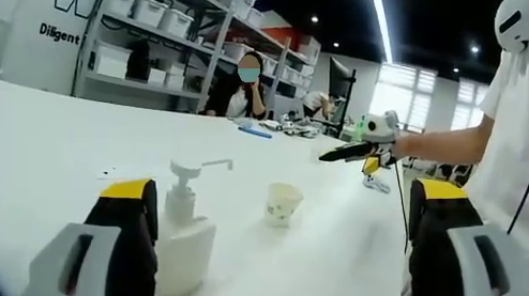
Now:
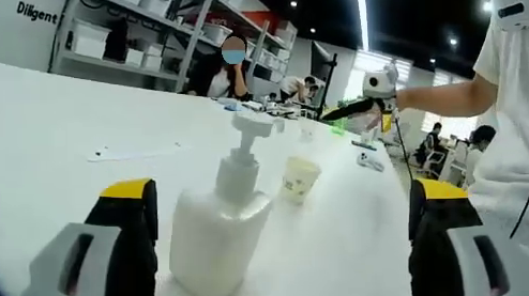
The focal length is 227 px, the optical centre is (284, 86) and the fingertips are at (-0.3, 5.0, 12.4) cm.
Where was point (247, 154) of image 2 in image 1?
[185, 189]
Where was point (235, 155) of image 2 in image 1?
[175, 189]
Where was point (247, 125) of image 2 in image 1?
[181, 171]
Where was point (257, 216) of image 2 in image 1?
[195, 236]
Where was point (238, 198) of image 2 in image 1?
[179, 220]
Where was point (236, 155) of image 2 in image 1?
[175, 190]
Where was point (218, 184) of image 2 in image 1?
[165, 208]
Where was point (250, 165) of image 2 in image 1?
[186, 197]
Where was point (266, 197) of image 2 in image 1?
[210, 221]
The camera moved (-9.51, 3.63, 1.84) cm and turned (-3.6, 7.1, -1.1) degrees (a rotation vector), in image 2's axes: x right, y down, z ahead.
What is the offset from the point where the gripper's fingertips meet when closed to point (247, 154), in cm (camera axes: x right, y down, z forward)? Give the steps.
In image 1: (185, 189)
Lens distortion: too large to triangulate
Estimated depth: about 16.8 cm
Right of the camera: about -2.8 cm
Down from the camera: about 5.2 cm
From the fingertips = (right, down, depth) - fingertips = (-2.8, 5.2, 16.8) - (-0.3, 5.0, 12.4) = (-2.5, 0.2, 4.4) cm
Between the fingers? no
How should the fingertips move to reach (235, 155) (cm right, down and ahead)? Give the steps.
In image 1: (175, 189)
Lens distortion: too large to triangulate
Estimated depth: about 16.6 cm
Right of the camera: about -3.8 cm
Down from the camera: about 5.3 cm
From the fingertips = (right, down, depth) - fingertips = (-3.8, 5.3, 16.6) - (-0.3, 5.0, 12.4) = (-3.5, 0.3, 4.2) cm
Between the fingers? no
